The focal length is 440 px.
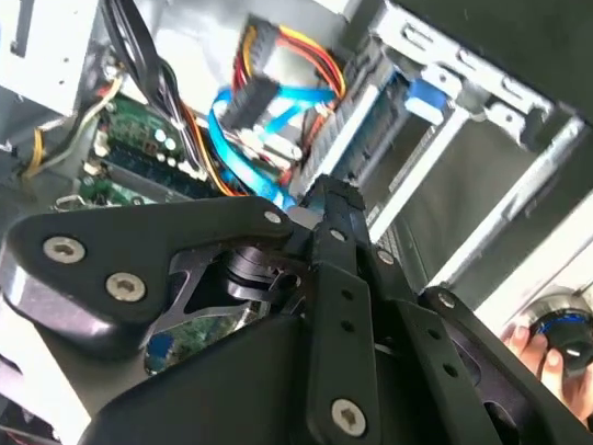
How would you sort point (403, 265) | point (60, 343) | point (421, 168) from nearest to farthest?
1. point (60, 343)
2. point (421, 168)
3. point (403, 265)

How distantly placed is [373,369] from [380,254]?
0.057 meters

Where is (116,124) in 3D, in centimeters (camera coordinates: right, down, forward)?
(-14.1, -7.7, 34.5)

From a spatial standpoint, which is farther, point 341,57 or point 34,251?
point 341,57

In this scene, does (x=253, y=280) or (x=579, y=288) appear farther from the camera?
(x=579, y=288)

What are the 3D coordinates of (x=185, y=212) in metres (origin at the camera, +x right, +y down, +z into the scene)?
(-0.024, -0.002, 0.097)

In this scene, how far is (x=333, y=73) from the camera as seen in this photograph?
239mm

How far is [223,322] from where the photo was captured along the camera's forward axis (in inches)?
16.38

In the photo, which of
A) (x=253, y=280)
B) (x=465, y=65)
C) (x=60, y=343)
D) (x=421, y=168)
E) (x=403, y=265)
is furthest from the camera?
(x=403, y=265)

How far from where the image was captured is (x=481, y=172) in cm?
26.4

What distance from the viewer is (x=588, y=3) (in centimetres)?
15.1

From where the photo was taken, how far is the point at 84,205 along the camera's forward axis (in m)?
0.362

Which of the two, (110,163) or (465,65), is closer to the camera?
(465,65)

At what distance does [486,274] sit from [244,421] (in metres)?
0.181

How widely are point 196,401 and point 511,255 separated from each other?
18.6cm

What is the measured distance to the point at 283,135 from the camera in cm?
35.2

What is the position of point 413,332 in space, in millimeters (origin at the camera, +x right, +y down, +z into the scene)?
(25, 23, 91)

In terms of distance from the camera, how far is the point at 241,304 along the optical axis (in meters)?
0.108

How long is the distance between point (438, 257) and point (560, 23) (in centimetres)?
15.4

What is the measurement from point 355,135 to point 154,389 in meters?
0.167

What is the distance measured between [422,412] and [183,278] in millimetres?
55

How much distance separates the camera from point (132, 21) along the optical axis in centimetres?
20.6

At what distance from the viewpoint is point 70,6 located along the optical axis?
0.169m
